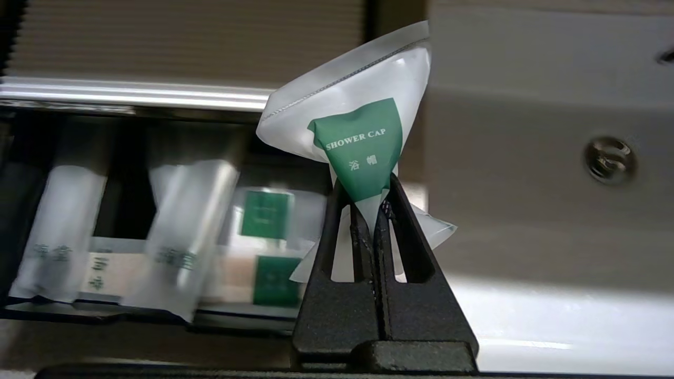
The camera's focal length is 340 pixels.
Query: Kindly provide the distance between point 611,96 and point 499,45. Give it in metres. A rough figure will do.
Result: 0.14 m
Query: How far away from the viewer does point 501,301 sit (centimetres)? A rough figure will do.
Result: 34 cm
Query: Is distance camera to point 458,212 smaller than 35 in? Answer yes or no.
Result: yes
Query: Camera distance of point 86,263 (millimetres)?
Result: 203 mm
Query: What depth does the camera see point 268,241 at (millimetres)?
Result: 205 mm
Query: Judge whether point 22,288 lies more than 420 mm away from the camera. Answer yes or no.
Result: no
